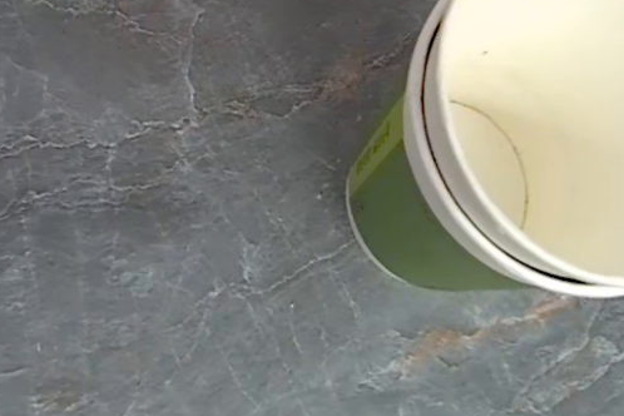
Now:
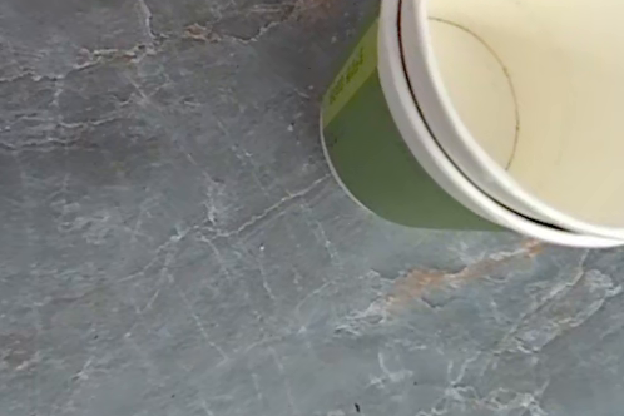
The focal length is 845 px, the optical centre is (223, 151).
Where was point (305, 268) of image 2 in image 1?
[331, 326]
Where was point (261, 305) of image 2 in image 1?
[290, 359]
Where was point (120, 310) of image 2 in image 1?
[162, 359]
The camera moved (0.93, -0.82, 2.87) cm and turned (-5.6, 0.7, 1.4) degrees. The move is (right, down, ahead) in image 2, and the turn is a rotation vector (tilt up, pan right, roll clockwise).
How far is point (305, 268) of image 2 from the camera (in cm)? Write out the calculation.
Match in image 1: (331, 326)
Lens distortion: small, but non-square pixels can throw off triangulation
Depth ~ 28.1 cm
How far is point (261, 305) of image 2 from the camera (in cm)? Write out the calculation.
Match in image 1: (290, 359)
Lens distortion: small, but non-square pixels can throw off triangulation
Depth ~ 27.7 cm
